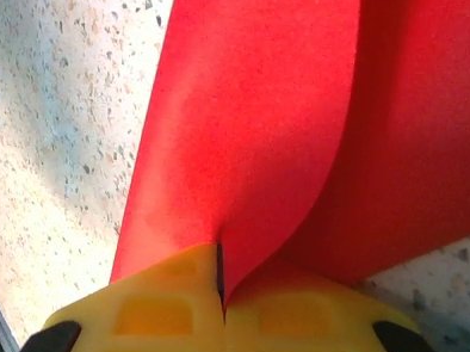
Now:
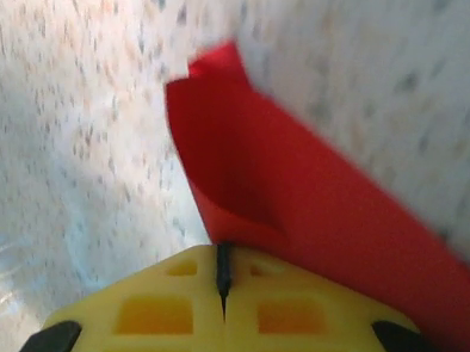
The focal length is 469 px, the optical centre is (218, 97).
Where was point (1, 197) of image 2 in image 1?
out of view
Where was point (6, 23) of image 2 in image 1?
out of view
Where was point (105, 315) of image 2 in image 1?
on the gripper
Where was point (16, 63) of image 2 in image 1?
out of view
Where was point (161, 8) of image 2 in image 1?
out of view
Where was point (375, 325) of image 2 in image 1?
on the gripper
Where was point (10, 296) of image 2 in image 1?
out of view
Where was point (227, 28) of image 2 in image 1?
out of view
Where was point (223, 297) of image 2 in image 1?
on the gripper
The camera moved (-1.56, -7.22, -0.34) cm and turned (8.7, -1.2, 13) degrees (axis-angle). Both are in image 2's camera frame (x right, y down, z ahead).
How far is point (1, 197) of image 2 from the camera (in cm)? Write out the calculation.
Same point in image 1: out of view, so can't triangulate
Estimated depth: about 22.8 cm
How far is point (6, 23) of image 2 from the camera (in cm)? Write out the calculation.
Same point in image 1: out of view, so can't triangulate
Estimated depth: about 15.7 cm
